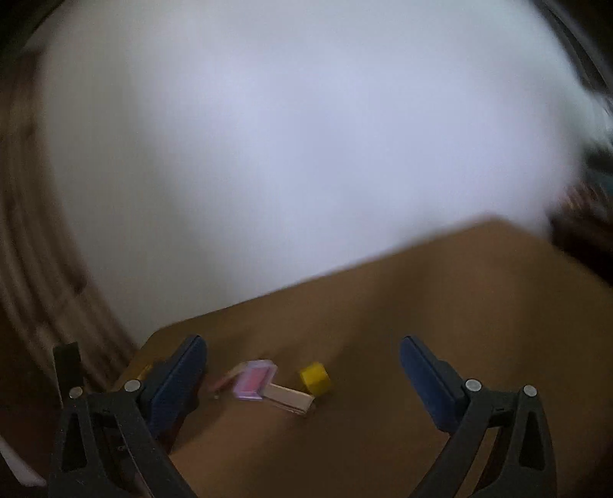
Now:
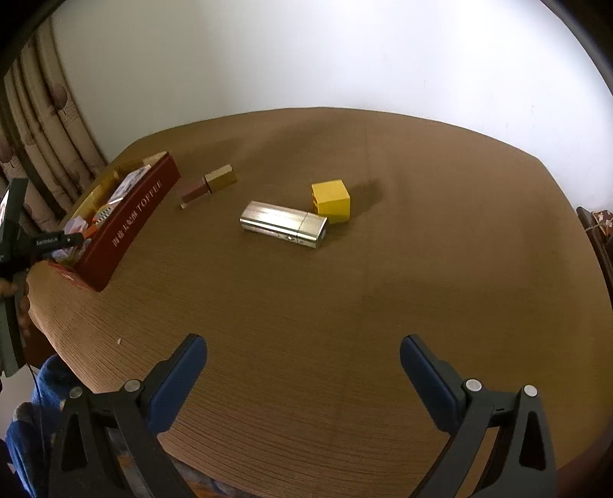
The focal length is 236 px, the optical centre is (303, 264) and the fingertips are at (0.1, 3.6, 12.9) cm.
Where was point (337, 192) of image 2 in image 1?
[318, 374]
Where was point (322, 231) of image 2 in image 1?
[311, 405]
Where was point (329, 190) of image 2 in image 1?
[313, 374]
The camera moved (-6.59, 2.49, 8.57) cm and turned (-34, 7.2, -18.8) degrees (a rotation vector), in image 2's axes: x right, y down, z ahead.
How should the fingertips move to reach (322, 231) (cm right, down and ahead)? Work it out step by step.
Same point in image 1: (311, 405)
Lens distortion: too large to triangulate
Depth ≈ 20.8 cm
Right of the camera = (x − centre x) × depth / focal length = (322 − 303) × 20.8 / 236 = 1.7 cm
Down from the camera = (y − centre y) × depth / focal length = (231 − 264) × 20.8 / 236 = -2.9 cm
From the fingertips = (right, down, depth) − fingertips = (1.7, -2.9, 20.8) − (0.1, 3.6, 12.9) = (1.6, -6.5, 7.9) cm
Is that point where the fingertips would close? no
